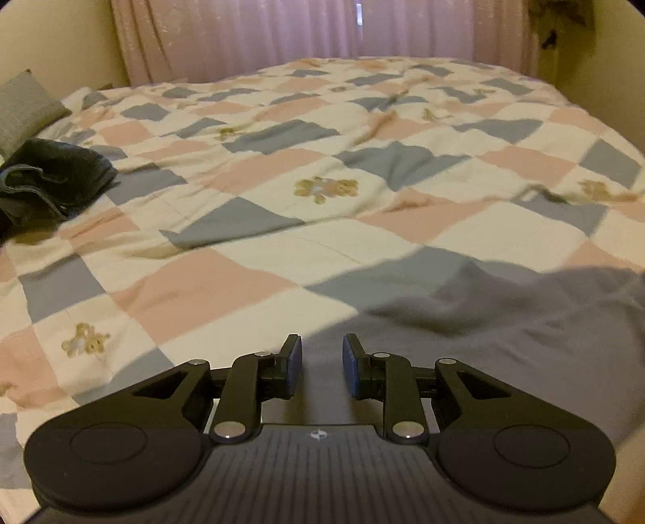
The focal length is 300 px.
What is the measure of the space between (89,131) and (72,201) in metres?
0.47

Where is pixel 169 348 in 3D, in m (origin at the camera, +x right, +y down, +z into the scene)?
(-0.130, 0.066, 0.229)

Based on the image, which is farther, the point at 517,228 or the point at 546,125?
the point at 546,125

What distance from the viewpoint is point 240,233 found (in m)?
0.34

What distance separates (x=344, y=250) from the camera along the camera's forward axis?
302 millimetres

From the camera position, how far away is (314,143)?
1.448ft

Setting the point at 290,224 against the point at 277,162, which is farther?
the point at 277,162

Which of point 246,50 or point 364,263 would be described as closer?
point 364,263

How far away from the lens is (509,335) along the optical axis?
19.2cm

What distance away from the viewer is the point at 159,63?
1.39 metres

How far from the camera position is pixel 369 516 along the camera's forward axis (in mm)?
37

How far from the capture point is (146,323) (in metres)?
0.26

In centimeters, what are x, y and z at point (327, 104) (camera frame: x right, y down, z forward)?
(1.5, -35.9, 58.4)

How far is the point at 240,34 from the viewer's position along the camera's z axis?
4.322ft

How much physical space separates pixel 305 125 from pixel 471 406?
21.81 inches

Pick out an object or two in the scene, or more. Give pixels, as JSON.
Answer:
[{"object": "grey pillow", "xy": [24, 108]}]

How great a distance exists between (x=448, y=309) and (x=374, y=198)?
7.93 inches

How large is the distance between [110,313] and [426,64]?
1183 mm
